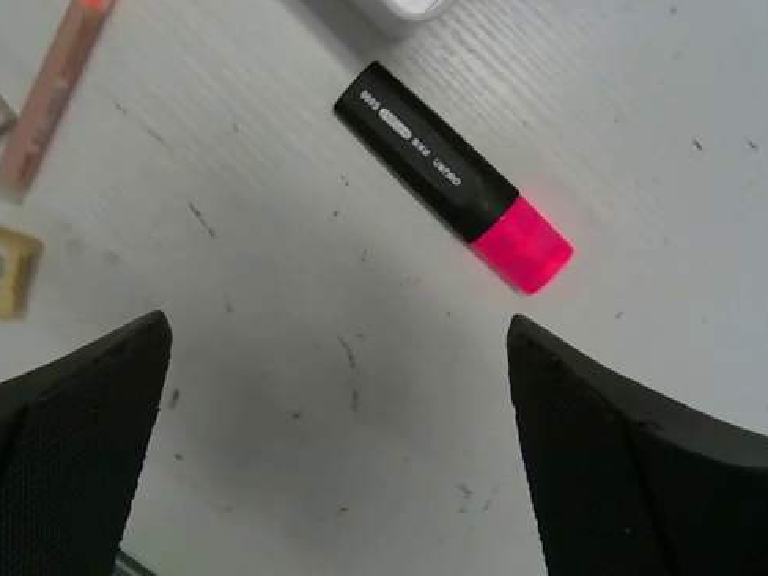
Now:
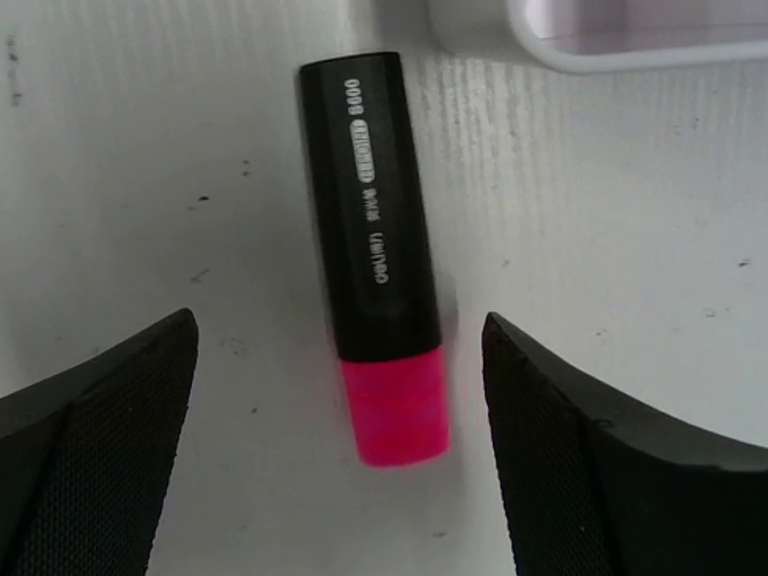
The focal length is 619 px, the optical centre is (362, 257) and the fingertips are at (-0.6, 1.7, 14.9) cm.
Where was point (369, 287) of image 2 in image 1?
[452, 189]
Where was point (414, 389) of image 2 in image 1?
[521, 229]
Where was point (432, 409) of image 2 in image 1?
[542, 236]
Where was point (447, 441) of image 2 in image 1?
[570, 247]
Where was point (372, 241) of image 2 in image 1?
[436, 165]
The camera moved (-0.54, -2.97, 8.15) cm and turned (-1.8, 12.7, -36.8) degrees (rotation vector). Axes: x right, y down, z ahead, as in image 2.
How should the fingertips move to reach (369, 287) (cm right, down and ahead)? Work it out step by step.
Same point in image 1: (452, 189)
Lens distortion: small
Corrected for the turn = (452, 189) rotated by (1.8, -12.7, 36.8) degrees = (352, 196)
Parallax in y = 196 − 287 = -91 px
Pixels from centre = 196 − 257 = -61 px
Depth = (focal length × move down − pixels from centre × move ahead) / parallax = (619 × (-2.97) − (-61) × 8.15) / (-91) = (-1838.43 − (-497.15)) / (-91) = -1341.28 / (-91) = 14.7 cm
Right of the camera = (x − centre x) × depth / focal length = (369 − 362) × 14.7 / 619 = 0.2 cm
Down from the camera = (y − centre y) × depth / focal length = (287 − 257) × 14.7 / 619 = 0.7 cm
From the fingertips = (right, down, depth) − fingertips = (0.2, 0.7, 14.7) − (-0.6, 1.7, 14.9) = (0.8, -1.0, -0.2) cm
Is that point where the fingertips would close? maybe
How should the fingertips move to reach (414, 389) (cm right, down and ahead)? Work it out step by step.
Same point in image 1: (521, 229)
Lens distortion: small
Corrected for the turn = (521, 229) rotated by (1.8, -12.7, 36.8) degrees = (381, 268)
Parallax in y = 268 − 389 = -121 px
Pixels from centre = 268 − 257 = 11 px
Depth = (focal length × move down − pixels from centre × move ahead) / parallax = (619 × (-2.97) − 11 × 8.15) / (-121) = (-1838.43 − 89.65) / (-121) = -1928.08 / (-121) = 15.9 cm
Right of the camera = (x − centre x) × depth / focal length = (414 − 362) × 15.9 / 619 = 1.3 cm
Down from the camera = (y − centre y) × depth / focal length = (389 − 257) × 15.9 / 619 = 3.4 cm
From the fingertips = (right, down, depth) − fingertips = (1.3, 3.4, 15.9) − (-0.6, 1.7, 14.9) = (1.9, 1.7, 1.0) cm
Is that point where the fingertips would close? no
